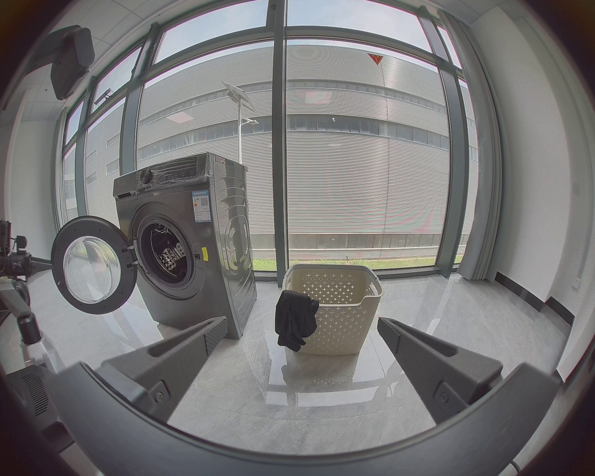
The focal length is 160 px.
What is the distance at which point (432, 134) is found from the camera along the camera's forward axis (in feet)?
3.010

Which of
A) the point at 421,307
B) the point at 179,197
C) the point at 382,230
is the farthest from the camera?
the point at 382,230

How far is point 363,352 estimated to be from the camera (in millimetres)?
628

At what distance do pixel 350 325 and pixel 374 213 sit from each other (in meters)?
0.859

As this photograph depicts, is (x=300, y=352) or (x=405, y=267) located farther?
(x=405, y=267)

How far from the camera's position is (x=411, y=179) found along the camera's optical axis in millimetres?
1045

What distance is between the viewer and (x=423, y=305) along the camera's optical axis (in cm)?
87.5

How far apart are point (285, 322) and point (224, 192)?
53.4 cm

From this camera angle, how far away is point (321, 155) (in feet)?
3.310

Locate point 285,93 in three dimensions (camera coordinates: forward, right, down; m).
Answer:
(0.837, -0.083, -0.952)

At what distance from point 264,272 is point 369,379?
1033 millimetres

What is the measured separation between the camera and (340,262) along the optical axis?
126.3 cm

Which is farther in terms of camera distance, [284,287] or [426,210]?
[426,210]

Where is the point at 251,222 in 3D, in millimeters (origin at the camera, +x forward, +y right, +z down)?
(1176, -344, -120)

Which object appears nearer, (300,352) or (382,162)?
(300,352)

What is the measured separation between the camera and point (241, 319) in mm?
728

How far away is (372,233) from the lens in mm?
1182

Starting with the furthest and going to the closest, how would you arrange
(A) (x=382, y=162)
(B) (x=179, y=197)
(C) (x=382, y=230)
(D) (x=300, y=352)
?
(C) (x=382, y=230) > (A) (x=382, y=162) > (D) (x=300, y=352) > (B) (x=179, y=197)

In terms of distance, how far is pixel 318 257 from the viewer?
1.251 m

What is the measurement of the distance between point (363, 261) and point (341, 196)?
0.562 meters

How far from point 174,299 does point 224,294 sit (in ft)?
0.993

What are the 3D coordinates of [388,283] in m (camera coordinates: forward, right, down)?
(1.181, 0.734, 0.363)

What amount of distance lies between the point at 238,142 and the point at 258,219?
1.903 ft
